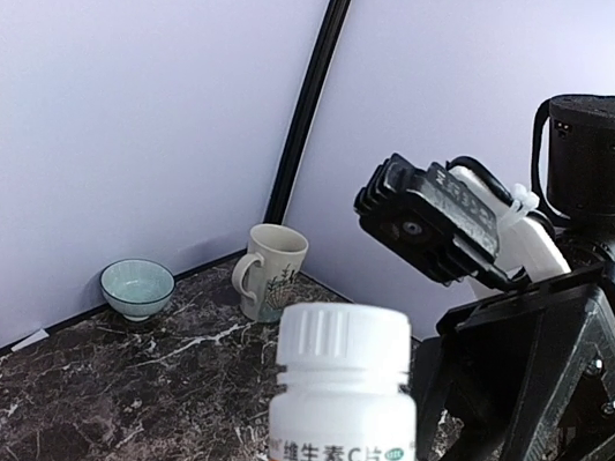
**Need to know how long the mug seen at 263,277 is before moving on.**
around 156 mm

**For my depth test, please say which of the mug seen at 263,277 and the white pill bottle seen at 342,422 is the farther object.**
the mug

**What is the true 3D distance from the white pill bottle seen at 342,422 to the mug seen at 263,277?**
around 526 mm

